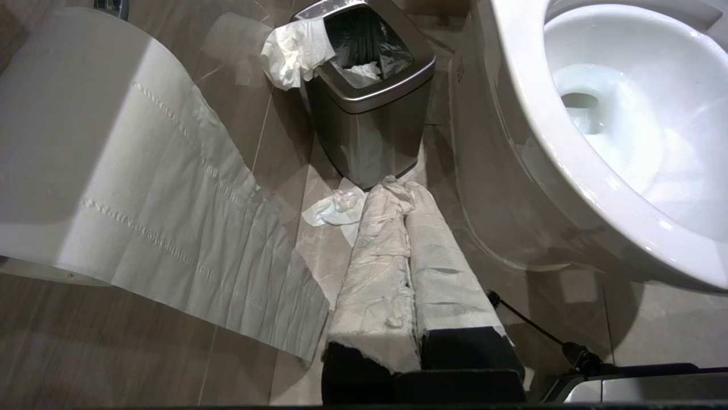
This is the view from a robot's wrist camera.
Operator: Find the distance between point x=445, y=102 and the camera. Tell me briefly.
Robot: Depth: 0.913 m.
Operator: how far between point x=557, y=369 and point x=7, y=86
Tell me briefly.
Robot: Around 0.797 m.
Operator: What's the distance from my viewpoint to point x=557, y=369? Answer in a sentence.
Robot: It's 0.670 m away.
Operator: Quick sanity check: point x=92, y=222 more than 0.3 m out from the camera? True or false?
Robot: false
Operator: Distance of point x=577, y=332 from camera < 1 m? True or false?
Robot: true
